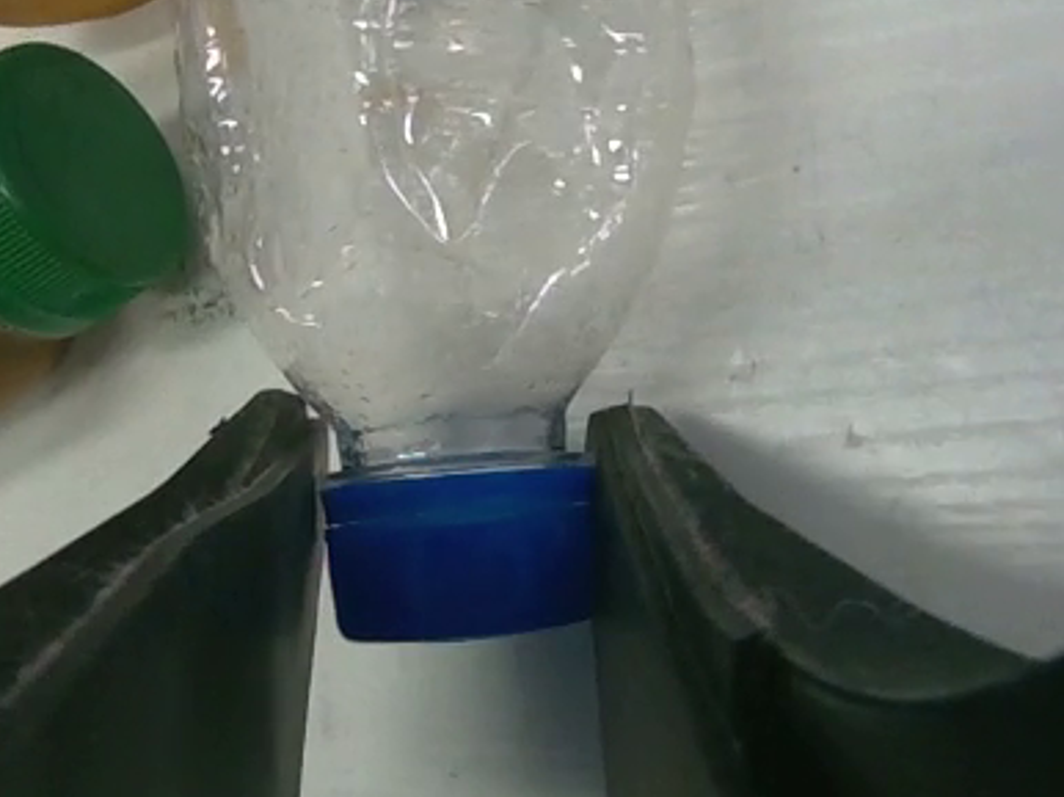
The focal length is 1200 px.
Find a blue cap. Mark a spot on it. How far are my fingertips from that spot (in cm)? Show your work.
Where the fingertips would meet: at (457, 426), depth ≈ 14.9 cm
Blue cap: at (461, 550), depth ≈ 11.9 cm
Ahead = object depth − fingertip depth = 11.9 − 14.9 = -3.0 cm
Right of the fingertips ≈ 0.1 cm
Down from the fingertips ≈ 0.9 cm
Distance = √(ahead² + right² + down²) = √((-3.0)² + 0.1² + 0.9²) = 3.1 cm
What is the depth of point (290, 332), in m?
0.13
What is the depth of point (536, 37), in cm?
12.6
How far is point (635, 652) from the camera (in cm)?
10.5
